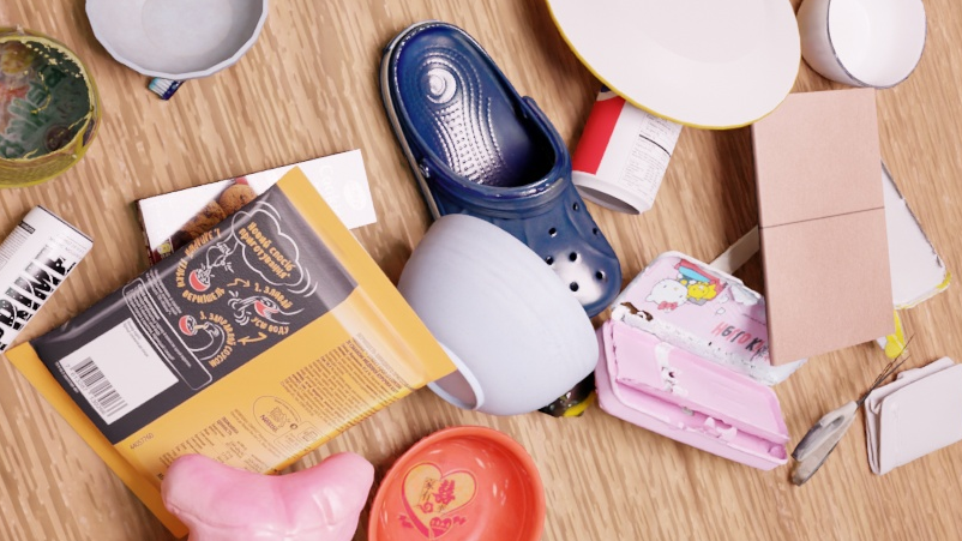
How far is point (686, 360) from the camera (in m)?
0.80
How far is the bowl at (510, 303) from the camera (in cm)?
73.2
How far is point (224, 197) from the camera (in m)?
0.71
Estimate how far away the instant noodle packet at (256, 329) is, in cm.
67.5
